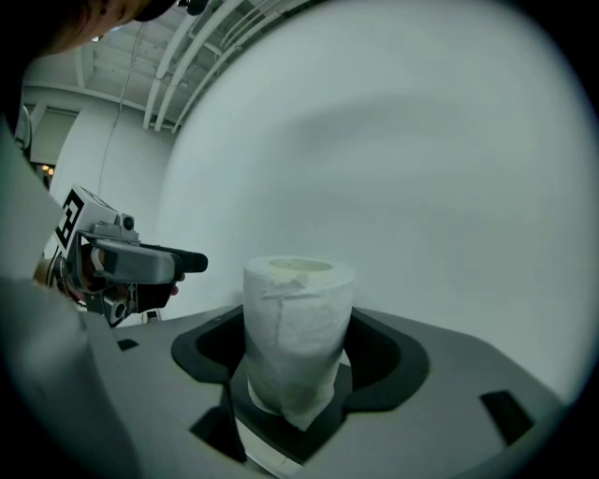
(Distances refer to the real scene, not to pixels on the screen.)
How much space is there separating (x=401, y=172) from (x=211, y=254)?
33.6cm

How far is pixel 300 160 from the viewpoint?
6.60 inches

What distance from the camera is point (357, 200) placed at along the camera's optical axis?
5.07 inches

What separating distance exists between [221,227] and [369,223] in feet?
0.835

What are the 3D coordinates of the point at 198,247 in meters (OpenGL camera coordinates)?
(-0.254, -0.026, -0.313)

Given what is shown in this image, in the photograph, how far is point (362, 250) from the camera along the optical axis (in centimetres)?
12.3

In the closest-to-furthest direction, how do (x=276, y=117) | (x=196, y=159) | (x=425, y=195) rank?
(x=425, y=195) → (x=276, y=117) → (x=196, y=159)

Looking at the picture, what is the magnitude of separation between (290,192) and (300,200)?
0.068 feet

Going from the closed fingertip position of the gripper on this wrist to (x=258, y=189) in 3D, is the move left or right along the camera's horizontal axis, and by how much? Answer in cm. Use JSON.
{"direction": "left", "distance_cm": 5.5}

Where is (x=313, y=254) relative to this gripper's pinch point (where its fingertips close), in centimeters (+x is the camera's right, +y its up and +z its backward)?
(2.2, 3.5, -4.3)

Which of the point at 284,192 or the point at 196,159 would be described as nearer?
the point at 284,192

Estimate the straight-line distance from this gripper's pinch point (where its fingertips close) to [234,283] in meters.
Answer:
0.156

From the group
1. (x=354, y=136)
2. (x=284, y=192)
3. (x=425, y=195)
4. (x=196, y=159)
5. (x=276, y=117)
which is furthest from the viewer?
(x=196, y=159)

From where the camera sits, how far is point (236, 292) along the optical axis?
0.216m

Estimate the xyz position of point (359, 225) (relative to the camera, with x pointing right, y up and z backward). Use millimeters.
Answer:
(57, 11, -126)

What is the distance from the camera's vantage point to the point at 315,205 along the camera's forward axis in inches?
5.99

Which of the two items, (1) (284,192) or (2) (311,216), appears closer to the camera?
(2) (311,216)

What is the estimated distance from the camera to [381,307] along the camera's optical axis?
0.358ft

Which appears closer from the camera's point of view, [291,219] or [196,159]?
[291,219]

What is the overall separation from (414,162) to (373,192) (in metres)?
0.050

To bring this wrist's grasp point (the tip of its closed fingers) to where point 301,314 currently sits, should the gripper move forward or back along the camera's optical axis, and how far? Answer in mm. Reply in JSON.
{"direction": "back", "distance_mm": 50}

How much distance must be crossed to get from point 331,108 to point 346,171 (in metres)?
0.106

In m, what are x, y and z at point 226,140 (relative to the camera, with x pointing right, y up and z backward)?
(-0.188, 0.248, -0.297)

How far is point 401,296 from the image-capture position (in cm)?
10.1

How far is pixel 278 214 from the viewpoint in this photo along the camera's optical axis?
0.179 m

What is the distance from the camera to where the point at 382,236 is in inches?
4.52

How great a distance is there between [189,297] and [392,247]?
19.62 inches
